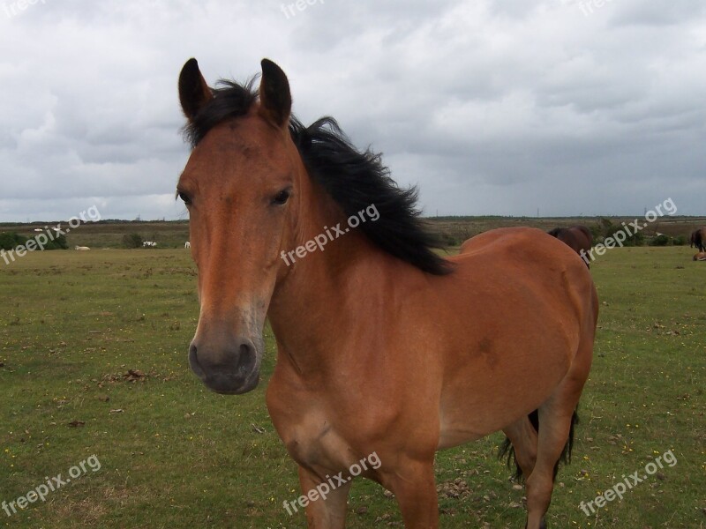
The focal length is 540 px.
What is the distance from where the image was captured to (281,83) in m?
2.15

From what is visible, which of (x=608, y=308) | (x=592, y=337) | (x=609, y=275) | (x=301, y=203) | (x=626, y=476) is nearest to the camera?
(x=301, y=203)

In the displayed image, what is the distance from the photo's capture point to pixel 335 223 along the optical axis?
104 inches

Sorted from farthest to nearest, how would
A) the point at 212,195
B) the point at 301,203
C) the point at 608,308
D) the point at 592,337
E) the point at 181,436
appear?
the point at 608,308 > the point at 181,436 > the point at 592,337 > the point at 301,203 > the point at 212,195

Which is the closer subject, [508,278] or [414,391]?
[414,391]

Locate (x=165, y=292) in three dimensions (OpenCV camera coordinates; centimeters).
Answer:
(-622, 92, 1780)

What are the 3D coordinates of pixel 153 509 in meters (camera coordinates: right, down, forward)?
(-1.73, 2.12, 4.64)

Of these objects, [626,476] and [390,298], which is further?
[626,476]

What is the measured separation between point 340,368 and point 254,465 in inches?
137

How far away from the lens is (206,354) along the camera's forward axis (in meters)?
1.69

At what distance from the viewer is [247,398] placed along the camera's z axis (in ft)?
24.4

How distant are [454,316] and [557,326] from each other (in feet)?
3.61

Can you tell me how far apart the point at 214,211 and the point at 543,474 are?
3384 mm

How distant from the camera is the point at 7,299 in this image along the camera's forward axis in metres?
16.4

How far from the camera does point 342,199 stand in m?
2.68

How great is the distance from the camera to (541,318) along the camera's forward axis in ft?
11.4

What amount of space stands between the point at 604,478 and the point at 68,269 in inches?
1008

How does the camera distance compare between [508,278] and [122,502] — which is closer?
[508,278]

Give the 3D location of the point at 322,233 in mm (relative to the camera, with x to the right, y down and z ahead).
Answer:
(-145, -149, 2555)

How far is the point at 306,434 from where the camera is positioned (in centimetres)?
254

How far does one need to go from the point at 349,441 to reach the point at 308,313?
2.01 feet

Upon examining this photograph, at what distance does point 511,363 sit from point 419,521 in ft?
3.45

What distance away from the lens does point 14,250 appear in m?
31.1
